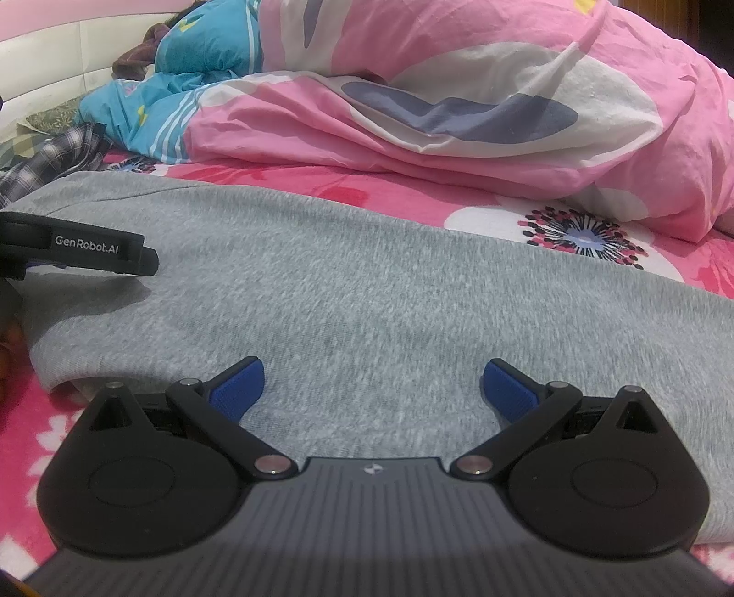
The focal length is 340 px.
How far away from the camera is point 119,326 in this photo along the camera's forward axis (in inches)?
5.87

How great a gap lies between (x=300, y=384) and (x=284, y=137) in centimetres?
33.1

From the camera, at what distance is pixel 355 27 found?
29.3 centimetres

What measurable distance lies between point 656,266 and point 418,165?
26.1 centimetres

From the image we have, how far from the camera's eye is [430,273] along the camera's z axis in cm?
20.1

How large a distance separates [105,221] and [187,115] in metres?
0.26

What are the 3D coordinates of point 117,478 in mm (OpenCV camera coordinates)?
(-46, 35, 42)

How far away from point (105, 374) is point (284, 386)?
8.5cm

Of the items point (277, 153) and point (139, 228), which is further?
point (277, 153)

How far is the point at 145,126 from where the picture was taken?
0.45 meters

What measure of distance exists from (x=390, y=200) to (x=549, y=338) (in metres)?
0.20

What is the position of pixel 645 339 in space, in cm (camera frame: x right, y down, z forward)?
(14.8, 3.0, 14.2)

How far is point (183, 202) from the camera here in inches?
10.50

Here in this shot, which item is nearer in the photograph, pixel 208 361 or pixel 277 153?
pixel 208 361

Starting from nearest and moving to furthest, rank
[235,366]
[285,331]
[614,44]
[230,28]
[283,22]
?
[235,366] → [285,331] → [614,44] → [283,22] → [230,28]

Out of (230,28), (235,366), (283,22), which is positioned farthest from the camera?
(230,28)

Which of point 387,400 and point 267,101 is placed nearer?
point 387,400

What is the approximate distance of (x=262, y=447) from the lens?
6.1 centimetres

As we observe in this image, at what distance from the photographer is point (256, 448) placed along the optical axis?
6.0cm

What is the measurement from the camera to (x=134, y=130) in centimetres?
44.9

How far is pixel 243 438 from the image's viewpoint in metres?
0.06

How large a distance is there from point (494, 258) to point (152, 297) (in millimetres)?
207

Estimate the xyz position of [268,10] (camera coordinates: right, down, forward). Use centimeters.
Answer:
(-15.0, -39.0, 35.5)
